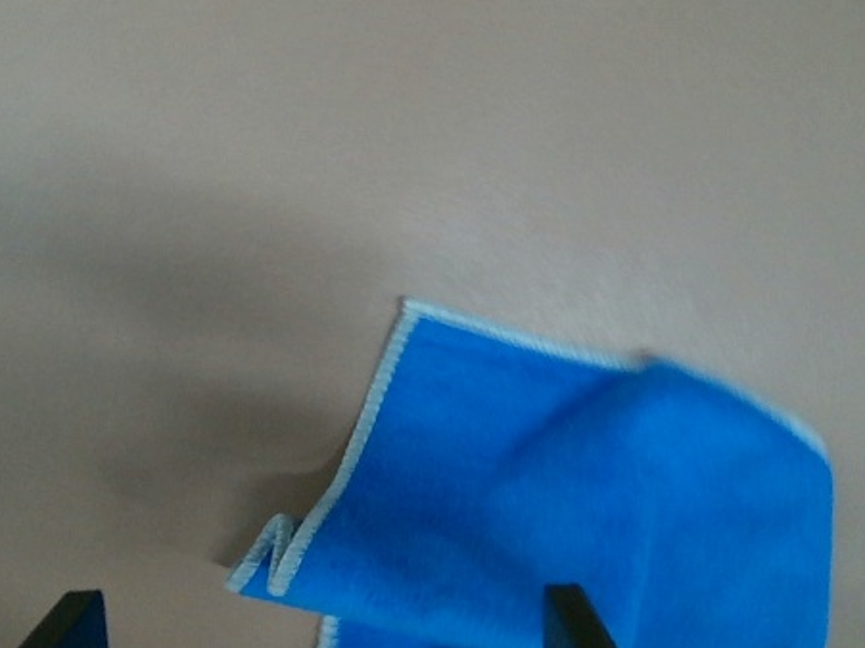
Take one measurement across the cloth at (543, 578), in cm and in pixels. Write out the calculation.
Real size ≈ 19.7 cm
Endpoints: (303, 521), (823, 645)
Size in pixels = √((823 − 303)² + (645 − 521)²) = 535 px
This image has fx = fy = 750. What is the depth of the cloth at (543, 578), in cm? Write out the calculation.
Depth = focal length × real size / size in pixels = 750 × 19.7 / 535 = 27.6 cm
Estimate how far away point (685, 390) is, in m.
0.271
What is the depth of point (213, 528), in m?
0.280
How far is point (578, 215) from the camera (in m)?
0.275
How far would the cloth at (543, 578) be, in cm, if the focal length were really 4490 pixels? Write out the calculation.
Depth = focal length × real size / size in pixels = 4490 × 19.7 / 535 = 165.3 cm
